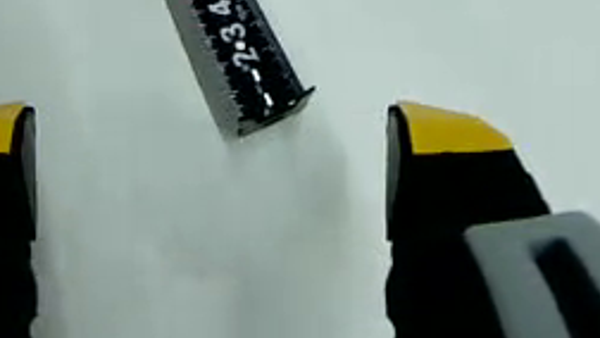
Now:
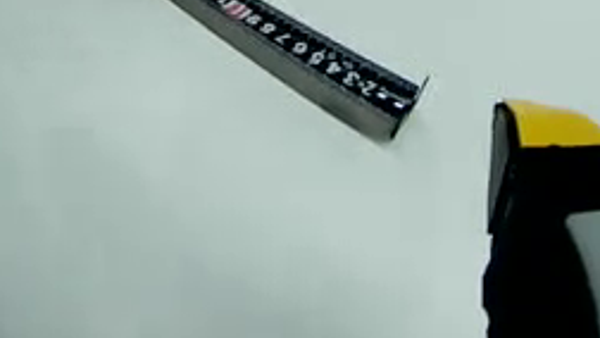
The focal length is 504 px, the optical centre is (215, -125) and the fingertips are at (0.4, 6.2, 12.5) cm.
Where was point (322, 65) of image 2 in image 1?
out of view
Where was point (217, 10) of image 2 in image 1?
out of view
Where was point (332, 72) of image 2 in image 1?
[215, 12]
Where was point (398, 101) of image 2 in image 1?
[270, 96]
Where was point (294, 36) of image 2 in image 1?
out of view
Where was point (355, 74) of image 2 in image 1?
[241, 30]
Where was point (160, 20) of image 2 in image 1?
out of view
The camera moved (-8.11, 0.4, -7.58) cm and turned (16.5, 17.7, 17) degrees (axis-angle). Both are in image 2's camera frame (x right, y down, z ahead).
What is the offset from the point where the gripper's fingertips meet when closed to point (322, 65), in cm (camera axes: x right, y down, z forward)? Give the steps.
In image 1: out of view, so can't triangulate
Depth by eye: about 22.0 cm
Right of the camera: about 5.0 cm
Down from the camera: about 8.9 cm
Offset = (right, down, depth) - fingertips = (5.0, 8.9, 22.0) - (0.4, 6.2, 12.5) = (4.6, 2.7, 9.5) cm
Between the fingers? no
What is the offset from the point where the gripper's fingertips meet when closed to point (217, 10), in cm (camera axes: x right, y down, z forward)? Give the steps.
In image 1: out of view, so can't triangulate
Depth by eye: about 25.4 cm
Right of the camera: about 0.1 cm
Down from the camera: about 7.0 cm
Offset = (right, down, depth) - fingertips = (0.1, 7.0, 25.4) - (0.4, 6.2, 12.5) = (-0.3, 0.8, 12.9) cm
Between the fingers? no
